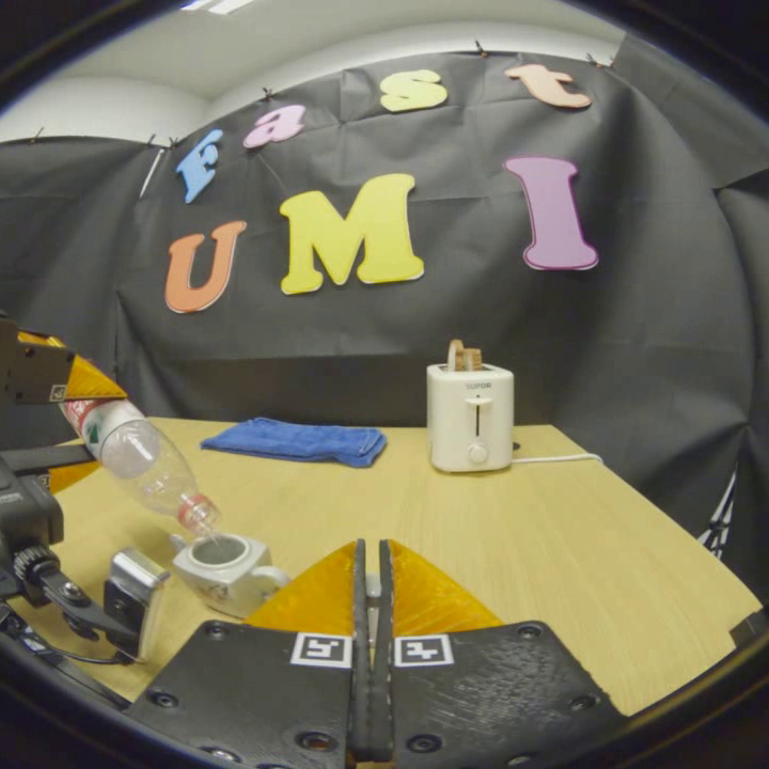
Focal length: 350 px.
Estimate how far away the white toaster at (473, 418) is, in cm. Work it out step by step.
Physical size ≈ 12.7 cm
Edge pixels: (427, 418), (513, 418)
Size in the image = 513 − 427 = 86 px
Distance from the camera = focal length × physical size ÷ size in the image = 350 × 12.7 ÷ 86 = 51.7 cm
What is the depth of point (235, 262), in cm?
88.9
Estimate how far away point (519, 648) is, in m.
0.06
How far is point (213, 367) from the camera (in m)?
0.96
